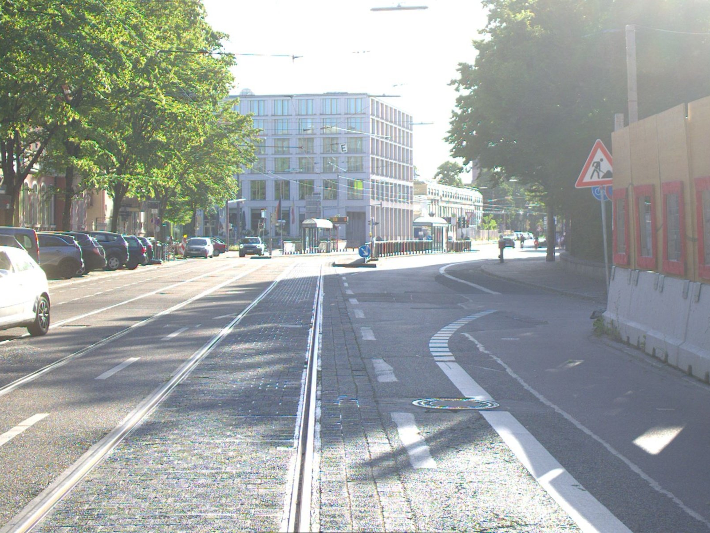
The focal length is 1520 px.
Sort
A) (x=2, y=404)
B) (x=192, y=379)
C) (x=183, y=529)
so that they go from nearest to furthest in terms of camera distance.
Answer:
(x=183, y=529)
(x=2, y=404)
(x=192, y=379)

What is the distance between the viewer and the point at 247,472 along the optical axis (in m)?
9.41

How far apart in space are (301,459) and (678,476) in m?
2.41

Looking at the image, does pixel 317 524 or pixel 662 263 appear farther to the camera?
pixel 662 263

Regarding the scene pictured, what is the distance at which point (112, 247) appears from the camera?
60.5 m

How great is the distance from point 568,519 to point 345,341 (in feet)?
39.8

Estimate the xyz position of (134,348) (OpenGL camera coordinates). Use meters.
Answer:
(-2.76, -1.02, -19.06)

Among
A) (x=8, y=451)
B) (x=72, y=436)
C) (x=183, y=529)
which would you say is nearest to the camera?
(x=183, y=529)

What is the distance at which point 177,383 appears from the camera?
15.1m

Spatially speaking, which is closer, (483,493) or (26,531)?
(26,531)

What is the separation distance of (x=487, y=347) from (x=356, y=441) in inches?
342

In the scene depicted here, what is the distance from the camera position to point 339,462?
1001 cm

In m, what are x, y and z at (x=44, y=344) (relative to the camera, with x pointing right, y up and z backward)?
(-4.09, -1.03, -19.99)

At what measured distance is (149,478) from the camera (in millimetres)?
9281

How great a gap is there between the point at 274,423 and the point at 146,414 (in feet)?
4.71

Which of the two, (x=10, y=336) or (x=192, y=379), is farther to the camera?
(x=10, y=336)

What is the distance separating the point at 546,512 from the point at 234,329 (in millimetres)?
15089

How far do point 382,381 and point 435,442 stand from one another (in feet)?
13.9

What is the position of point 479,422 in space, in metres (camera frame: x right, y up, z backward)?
(0.98, -1.23, -12.09)

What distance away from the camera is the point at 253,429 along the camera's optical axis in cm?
1153

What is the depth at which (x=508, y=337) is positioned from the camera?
20996mm

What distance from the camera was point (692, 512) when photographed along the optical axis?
8326 millimetres

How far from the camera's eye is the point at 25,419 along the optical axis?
12.1 m
